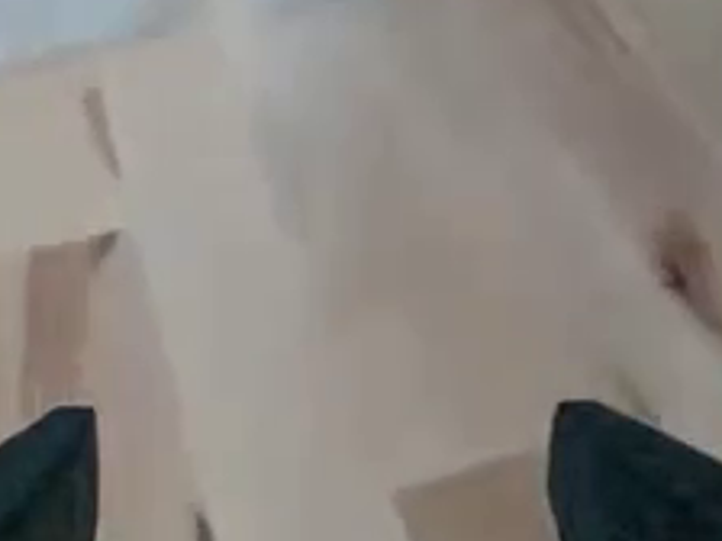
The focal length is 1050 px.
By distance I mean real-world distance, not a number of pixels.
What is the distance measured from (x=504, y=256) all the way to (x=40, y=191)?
0.14m

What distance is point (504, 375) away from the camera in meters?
0.27

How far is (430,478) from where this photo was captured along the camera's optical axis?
0.25m

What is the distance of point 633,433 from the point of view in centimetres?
9.9

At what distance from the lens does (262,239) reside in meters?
0.29

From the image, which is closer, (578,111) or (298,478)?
(298,478)

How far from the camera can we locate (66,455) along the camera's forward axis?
3.36 inches

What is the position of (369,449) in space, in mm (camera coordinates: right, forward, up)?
(1, 254, -43)

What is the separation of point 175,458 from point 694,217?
156 millimetres

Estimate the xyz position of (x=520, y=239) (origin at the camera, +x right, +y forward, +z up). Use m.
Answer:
(0.043, 0.294, 0.008)

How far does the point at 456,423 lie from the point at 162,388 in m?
0.07

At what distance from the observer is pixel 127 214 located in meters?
0.30

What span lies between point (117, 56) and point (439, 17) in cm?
10.9

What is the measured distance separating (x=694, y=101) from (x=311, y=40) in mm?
121

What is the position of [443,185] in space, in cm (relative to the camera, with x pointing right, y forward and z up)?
(2.3, 30.7, 2.5)

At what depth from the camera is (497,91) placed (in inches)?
13.03

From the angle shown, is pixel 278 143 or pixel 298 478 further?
pixel 278 143

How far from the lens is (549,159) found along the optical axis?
0.31 meters

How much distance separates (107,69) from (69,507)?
0.28 metres

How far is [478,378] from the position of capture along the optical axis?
267 mm
